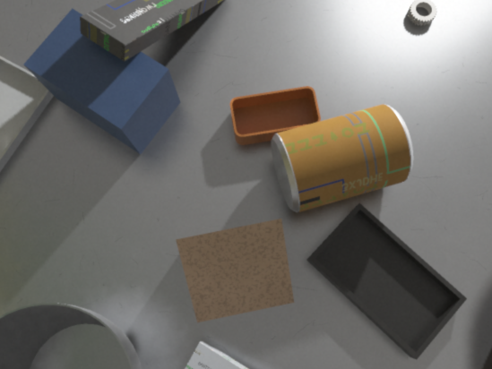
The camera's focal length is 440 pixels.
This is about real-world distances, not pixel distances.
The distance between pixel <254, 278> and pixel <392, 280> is 0.129m.
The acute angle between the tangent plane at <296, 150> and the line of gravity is 79 deg.
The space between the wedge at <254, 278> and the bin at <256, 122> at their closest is 0.089m.
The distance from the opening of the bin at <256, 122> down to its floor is 0.021m.
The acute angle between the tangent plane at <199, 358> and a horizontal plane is 13 deg.
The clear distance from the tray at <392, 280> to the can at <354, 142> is 0.010m.
